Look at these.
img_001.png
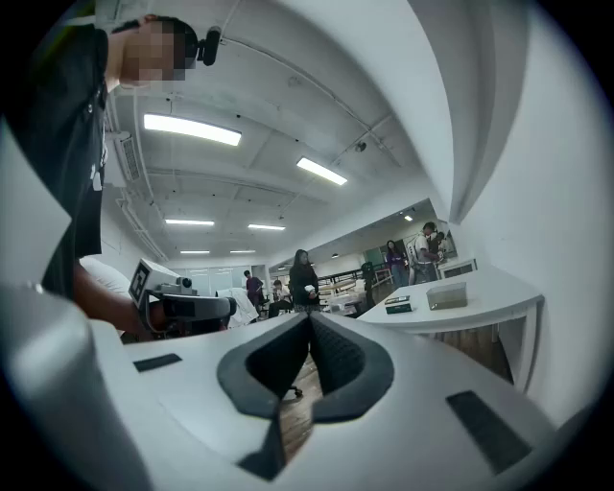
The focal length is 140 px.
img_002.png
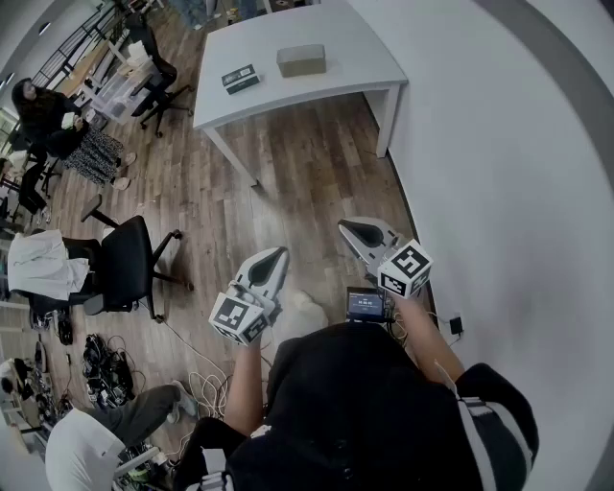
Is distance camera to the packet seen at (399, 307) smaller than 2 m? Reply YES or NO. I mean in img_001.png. YES
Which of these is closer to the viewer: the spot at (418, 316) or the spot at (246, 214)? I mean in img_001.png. Of the spot at (246, 214) and the spot at (418, 316), the one nearer the lens is the spot at (418, 316).
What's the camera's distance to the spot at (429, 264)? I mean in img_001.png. In camera coordinates, the spot at (429, 264) has a depth of 2.12 m.
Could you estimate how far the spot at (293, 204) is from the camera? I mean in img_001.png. Along the camera's viewing axis, the spot at (293, 204) is 4.81 m out.
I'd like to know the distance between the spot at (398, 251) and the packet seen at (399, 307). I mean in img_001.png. The direct distance between the spot at (398, 251) and the packet seen at (399, 307) works out to 3.08 m.
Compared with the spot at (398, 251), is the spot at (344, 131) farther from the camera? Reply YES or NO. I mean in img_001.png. NO
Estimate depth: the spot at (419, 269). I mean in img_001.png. The camera depth at the spot at (419, 269) is 2.26 m.
